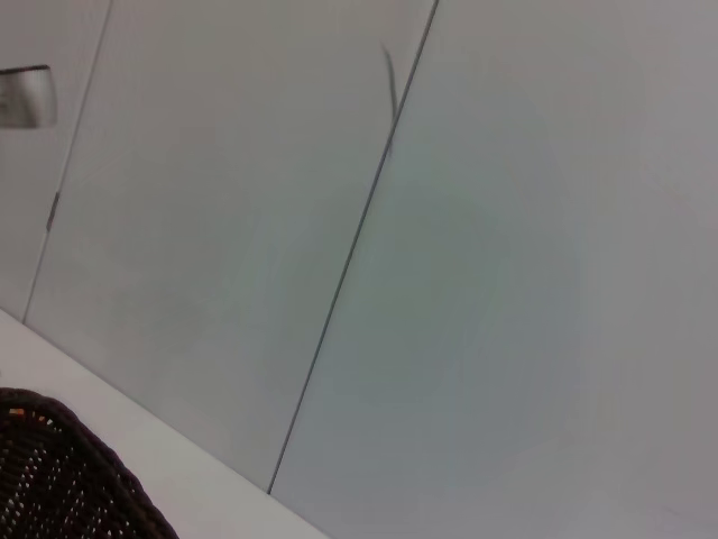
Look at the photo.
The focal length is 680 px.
At what distance from the camera does pixel (675, 438) appear? Approximately 0.452 m.
At what distance from the camera does pixel (498, 230) appear? Approximately 0.527 m.
At what distance from the camera does pixel (638, 431) appear? Approximately 0.465 m.
At what distance from the camera does pixel (2, 352) appear? Approximately 0.737 m.
At what distance from the camera does pixel (75, 186) appear? Approximately 0.789 m.
At what distance from the camera does pixel (611, 125) appear? Approximately 0.485 m.
What's the distance between pixel (638, 431) and pixel (498, 230)? About 0.174 m.
For this image, determine the depth of pixel (594, 175). That's 0.491 m.
